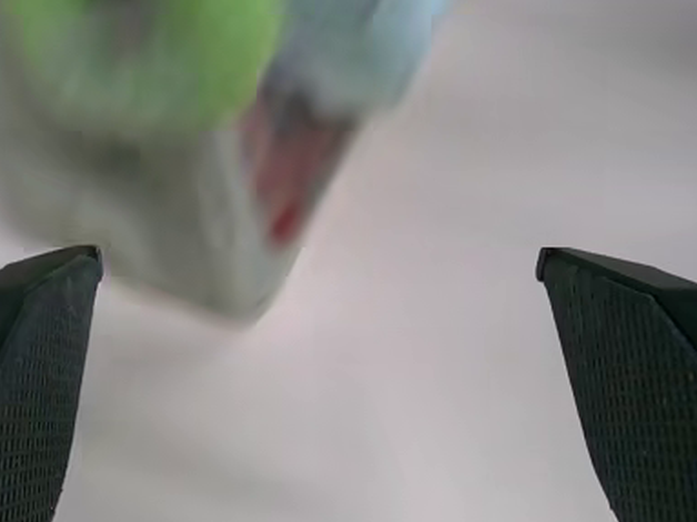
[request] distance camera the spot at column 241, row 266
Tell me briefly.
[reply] Roughly 8.9 inches.
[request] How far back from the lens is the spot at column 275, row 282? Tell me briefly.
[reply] Around 10.1 inches.
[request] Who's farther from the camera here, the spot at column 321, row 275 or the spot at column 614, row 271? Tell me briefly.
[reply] That's the spot at column 321, row 275.
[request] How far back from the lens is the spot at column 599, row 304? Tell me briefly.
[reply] Approximately 3.6 inches.
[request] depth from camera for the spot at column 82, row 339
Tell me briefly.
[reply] I'd say 3.6 inches.
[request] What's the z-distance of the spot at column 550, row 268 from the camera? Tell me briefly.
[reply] Somewhere near 4.3 inches.
